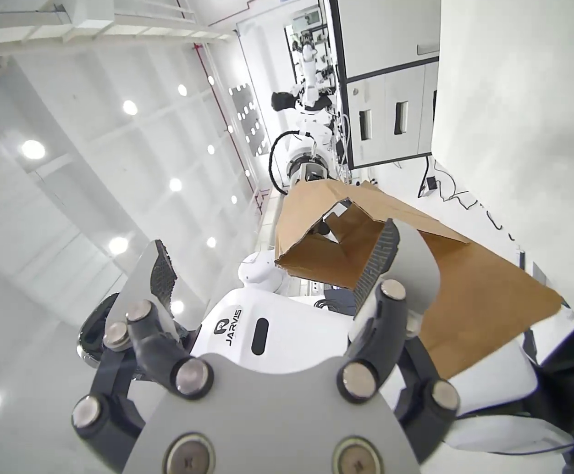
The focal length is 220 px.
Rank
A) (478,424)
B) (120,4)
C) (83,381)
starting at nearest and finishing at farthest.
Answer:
(478,424)
(83,381)
(120,4)

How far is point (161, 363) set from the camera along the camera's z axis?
6.3 centimetres

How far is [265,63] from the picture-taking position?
4990mm

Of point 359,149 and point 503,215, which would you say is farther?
point 359,149

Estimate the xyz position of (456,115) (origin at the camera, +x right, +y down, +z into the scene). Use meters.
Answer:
(0.381, -0.272, 0.471)

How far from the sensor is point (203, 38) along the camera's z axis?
484.8 cm

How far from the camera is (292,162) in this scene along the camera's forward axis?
0.374m

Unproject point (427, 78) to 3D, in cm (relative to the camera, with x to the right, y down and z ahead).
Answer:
(46.3, -52.0, 68.2)

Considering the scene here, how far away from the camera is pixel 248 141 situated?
20.429 ft

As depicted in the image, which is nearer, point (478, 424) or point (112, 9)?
point (478, 424)

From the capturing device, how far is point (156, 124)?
449.8 cm

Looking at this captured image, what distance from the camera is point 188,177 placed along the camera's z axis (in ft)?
16.119

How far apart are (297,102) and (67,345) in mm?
4401

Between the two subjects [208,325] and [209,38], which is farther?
[209,38]

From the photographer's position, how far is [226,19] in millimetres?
4603

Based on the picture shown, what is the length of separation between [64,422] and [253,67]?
7435 mm

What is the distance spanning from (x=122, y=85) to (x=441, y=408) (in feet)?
19.670

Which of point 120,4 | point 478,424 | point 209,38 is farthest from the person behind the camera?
point 209,38

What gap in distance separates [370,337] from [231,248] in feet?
18.512

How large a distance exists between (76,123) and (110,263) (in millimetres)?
2564

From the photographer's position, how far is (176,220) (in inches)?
181.17

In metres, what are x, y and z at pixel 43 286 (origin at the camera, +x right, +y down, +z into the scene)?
(-3.560, 0.732, 2.918)

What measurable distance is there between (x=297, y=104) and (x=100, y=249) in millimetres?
4054
